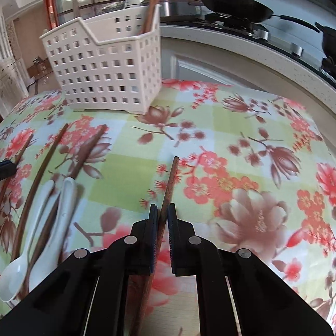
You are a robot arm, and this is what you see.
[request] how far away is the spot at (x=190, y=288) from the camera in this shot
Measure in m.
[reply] about 0.094 meters
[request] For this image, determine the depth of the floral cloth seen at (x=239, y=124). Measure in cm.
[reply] about 19.5 centimeters
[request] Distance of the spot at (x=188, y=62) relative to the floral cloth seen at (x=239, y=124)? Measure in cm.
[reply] about 35.9 centimeters
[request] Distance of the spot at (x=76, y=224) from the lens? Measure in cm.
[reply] about 12.1 centimeters
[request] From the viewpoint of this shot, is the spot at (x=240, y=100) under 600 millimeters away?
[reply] yes
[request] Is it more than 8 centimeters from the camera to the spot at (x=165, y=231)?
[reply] yes
